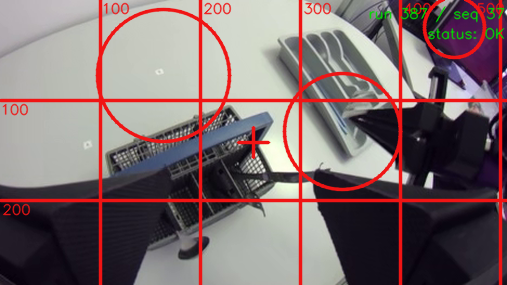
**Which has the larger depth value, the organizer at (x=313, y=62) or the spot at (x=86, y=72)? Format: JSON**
{"result": "organizer at (x=313, y=62)"}

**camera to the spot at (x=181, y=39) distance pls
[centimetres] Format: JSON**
{"result_cm": 57.8}

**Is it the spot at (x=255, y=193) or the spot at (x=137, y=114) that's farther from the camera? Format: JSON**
{"result": "spot at (x=137, y=114)"}

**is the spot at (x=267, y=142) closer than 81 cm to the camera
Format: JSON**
{"result": true}

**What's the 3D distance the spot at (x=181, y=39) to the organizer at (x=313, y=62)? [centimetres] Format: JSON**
{"result_cm": 36.4}

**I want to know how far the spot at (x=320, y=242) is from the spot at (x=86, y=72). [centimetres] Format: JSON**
{"result_cm": 64.6}

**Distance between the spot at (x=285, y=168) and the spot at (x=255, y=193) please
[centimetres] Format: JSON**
{"result_cm": 17.5}

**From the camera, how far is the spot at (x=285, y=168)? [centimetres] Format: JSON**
{"result_cm": 52.4}

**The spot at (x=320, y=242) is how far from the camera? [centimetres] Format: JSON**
{"result_cm": 48.0}

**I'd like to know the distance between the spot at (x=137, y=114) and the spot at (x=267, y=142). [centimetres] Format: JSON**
{"result_cm": 28.5}

